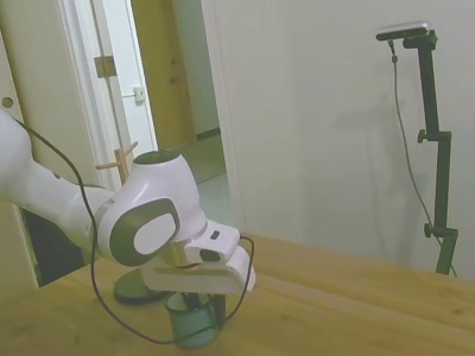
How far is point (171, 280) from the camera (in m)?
0.786
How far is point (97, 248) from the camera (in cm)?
64.0
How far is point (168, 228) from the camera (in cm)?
65.2
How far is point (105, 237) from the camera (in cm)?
61.9
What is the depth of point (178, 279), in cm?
77.9
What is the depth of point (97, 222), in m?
0.634
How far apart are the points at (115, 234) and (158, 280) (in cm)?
21.5
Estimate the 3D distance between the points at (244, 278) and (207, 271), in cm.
6.6
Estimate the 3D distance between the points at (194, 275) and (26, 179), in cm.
30.1
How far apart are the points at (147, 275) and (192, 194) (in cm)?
20.0
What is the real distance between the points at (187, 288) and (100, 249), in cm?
19.9
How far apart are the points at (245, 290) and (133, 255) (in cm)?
20.4
